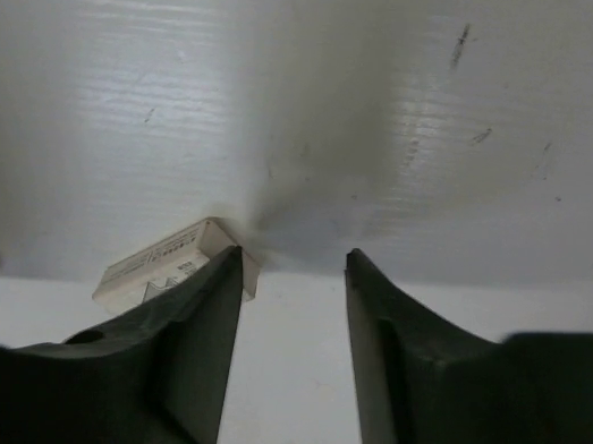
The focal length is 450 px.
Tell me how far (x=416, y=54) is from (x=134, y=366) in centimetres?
9.4

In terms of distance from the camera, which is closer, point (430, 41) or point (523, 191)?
point (430, 41)

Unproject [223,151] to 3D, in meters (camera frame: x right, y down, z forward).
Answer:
(-0.022, -0.021, 0.134)

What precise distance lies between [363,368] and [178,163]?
0.08m

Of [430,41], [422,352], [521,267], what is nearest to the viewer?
[422,352]

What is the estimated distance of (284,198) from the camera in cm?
14.6

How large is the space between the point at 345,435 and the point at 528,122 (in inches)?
8.68

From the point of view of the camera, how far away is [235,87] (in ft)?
0.39

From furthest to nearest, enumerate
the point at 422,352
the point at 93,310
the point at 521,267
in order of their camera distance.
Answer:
1. the point at 93,310
2. the point at 521,267
3. the point at 422,352

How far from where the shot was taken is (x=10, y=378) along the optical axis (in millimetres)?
41

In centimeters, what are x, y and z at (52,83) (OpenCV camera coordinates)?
(-6.7, -3.8, 12.2)

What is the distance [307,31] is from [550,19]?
0.06 m

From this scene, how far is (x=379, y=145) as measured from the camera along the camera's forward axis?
0.13 meters

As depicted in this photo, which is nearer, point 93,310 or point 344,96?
point 344,96

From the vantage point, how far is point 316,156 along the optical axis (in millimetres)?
133

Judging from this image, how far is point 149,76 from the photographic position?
119mm

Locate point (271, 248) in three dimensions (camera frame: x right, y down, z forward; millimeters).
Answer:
(-9, 9, 162)

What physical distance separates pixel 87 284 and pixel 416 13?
159mm

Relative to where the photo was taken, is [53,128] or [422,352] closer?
[422,352]

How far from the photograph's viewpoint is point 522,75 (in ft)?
0.36

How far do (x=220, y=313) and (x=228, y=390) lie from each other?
14.5 cm

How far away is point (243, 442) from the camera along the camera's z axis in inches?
11.41

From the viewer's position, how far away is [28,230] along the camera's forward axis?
0.17 meters
